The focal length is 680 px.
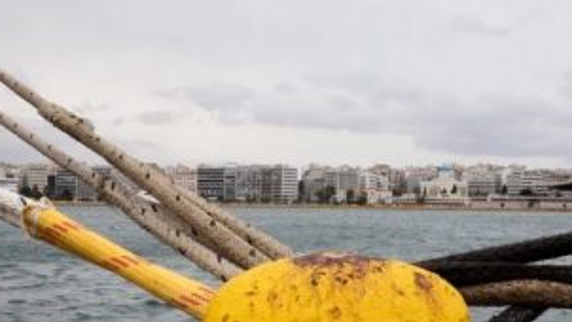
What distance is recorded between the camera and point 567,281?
183cm

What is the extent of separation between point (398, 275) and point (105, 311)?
10619 millimetres

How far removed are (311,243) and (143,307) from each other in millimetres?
22647

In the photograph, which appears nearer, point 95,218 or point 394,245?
point 394,245

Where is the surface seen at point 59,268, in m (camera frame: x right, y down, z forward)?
(-6.95, 3.32, 21.07)

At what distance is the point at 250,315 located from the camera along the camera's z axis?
149cm

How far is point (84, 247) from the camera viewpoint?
82.8 inches

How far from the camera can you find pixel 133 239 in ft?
121

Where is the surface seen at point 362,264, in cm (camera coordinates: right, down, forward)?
(18, 24, 154)

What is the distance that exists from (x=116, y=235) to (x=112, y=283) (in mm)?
25399

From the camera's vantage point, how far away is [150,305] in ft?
40.5

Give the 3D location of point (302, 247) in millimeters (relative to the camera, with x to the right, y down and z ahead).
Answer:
(746, 3894, 30264)

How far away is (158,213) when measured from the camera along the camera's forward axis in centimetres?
251

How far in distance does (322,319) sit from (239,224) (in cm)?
105

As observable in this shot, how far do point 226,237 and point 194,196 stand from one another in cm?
34

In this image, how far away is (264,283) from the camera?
60.5 inches

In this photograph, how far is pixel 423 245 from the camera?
3450 centimetres

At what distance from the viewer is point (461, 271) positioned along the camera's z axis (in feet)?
6.08

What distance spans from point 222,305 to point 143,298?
1239 centimetres
